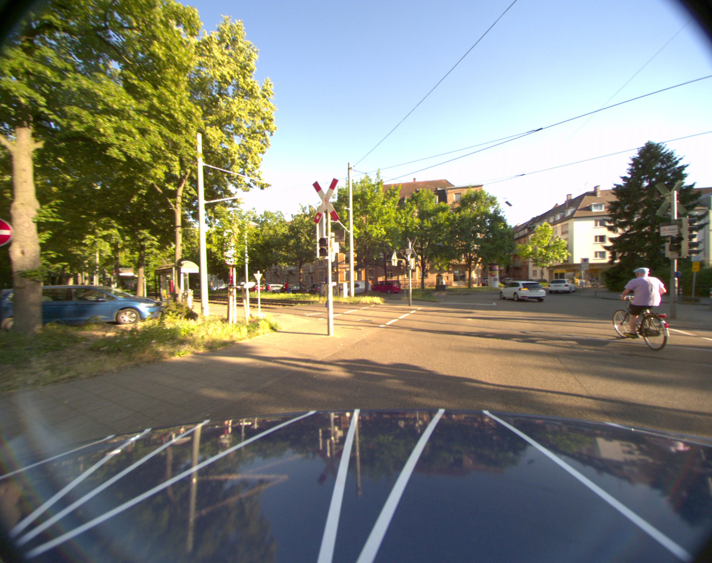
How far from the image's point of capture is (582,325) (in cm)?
845

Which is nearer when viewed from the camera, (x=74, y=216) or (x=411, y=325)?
(x=411, y=325)

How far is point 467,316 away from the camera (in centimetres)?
1076

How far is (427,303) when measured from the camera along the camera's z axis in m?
17.4

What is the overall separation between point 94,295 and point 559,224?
6458 cm

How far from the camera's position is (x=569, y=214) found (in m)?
45.8

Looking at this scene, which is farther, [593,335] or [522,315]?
[522,315]

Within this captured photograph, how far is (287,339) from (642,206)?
37.0m

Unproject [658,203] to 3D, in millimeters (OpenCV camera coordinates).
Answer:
(27563, -7360, 22921)

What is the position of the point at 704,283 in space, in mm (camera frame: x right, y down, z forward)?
(26518, -55, 19076)

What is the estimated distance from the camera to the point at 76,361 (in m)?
5.41

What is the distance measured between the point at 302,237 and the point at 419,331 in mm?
29209

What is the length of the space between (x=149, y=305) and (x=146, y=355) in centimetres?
644

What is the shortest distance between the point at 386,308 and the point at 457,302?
6386mm

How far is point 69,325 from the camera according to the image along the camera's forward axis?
8.45m

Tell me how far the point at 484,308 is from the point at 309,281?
50331 millimetres

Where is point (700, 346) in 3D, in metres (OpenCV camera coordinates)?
(7.93, 1.43, 5.79)

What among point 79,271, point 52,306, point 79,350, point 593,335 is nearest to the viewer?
point 79,350

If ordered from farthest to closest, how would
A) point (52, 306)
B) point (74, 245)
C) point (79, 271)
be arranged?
point (79, 271) → point (74, 245) → point (52, 306)

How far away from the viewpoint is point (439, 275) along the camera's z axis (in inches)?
1960

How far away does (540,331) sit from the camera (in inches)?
306

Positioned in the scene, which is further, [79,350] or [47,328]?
[47,328]

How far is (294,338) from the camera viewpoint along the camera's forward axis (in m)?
7.70
